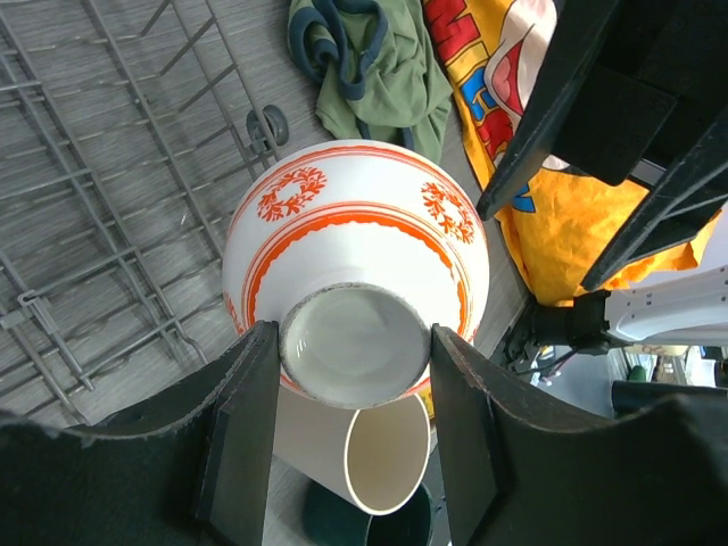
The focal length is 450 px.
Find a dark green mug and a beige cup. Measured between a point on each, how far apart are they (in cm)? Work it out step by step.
Dark green mug: at (334, 522), depth ≈ 36.6 cm
Beige cup: at (365, 454), depth ≈ 35.5 cm
Difference in the image plane ≈ 6.7 cm
Depth difference = 36.6 - 35.5 = 1.1 cm
Straight-line distance = sqrt(difference in the image plane^2 + depth difference^2) = sqrt(6.7^2 + 1.1^2) = 6.8 cm
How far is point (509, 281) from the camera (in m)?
0.704
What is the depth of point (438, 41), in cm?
59.1
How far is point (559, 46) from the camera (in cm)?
18.4
